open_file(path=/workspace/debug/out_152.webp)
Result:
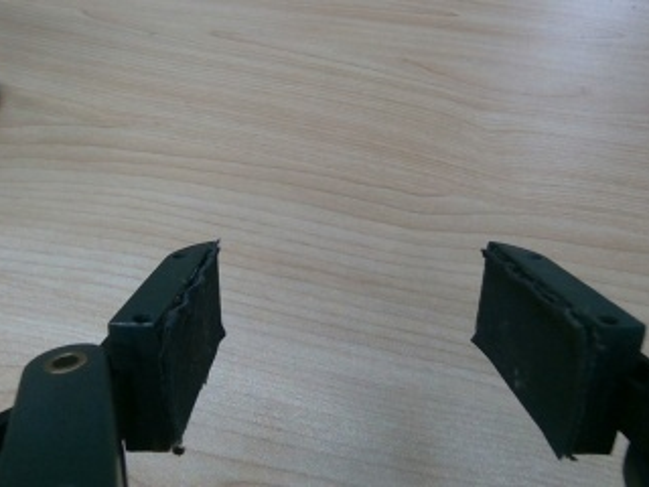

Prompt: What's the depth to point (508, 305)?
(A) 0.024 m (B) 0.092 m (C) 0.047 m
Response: B

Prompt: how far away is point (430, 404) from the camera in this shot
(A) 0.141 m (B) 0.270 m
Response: A

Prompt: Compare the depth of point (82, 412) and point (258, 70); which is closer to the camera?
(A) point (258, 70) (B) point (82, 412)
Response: B

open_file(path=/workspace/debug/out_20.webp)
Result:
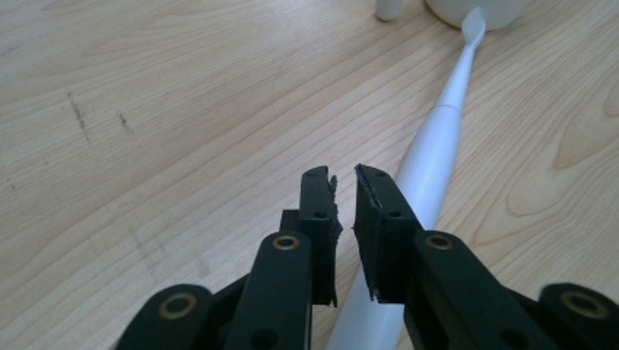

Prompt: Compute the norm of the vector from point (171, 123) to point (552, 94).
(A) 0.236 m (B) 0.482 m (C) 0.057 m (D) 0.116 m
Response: A

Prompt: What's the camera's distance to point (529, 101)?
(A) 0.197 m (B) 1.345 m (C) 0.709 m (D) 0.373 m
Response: A

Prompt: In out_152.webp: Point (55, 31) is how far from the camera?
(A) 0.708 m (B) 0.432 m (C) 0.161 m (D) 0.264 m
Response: D

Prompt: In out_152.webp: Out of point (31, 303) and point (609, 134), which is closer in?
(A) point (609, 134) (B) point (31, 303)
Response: B

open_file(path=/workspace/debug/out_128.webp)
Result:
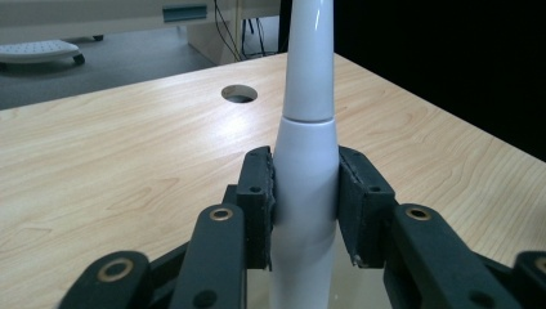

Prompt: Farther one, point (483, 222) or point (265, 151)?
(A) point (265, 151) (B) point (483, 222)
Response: B

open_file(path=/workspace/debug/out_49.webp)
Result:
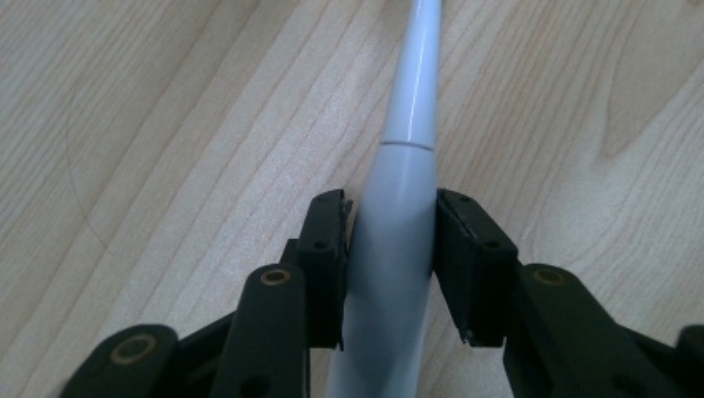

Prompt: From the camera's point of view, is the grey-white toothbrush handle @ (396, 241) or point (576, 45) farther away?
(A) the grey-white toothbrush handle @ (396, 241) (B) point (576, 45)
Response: B

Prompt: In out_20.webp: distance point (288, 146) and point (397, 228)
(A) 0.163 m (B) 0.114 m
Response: B

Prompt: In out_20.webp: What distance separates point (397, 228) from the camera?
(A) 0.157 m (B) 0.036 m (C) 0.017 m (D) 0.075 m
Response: D

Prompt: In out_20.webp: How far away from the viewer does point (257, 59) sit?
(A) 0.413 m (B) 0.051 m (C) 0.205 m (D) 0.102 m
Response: C

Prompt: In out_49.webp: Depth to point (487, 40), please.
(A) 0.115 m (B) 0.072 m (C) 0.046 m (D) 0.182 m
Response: A

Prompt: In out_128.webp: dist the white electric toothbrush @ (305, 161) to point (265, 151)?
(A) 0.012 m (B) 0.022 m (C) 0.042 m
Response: B

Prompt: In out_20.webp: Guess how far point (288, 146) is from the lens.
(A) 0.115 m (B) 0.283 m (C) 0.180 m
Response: C

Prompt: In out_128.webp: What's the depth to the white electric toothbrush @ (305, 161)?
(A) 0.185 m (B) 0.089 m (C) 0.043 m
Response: B

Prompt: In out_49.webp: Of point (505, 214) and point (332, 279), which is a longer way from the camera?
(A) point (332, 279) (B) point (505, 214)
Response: B

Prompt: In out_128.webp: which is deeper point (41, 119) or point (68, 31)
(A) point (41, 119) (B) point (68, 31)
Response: B

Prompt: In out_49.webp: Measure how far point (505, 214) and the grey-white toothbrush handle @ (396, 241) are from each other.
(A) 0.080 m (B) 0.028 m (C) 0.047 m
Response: C

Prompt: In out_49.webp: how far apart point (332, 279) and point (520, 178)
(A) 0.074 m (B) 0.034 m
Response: A

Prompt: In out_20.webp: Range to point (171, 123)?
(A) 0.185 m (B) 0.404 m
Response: A

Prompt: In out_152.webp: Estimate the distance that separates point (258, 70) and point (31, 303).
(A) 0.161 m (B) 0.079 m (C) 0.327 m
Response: A

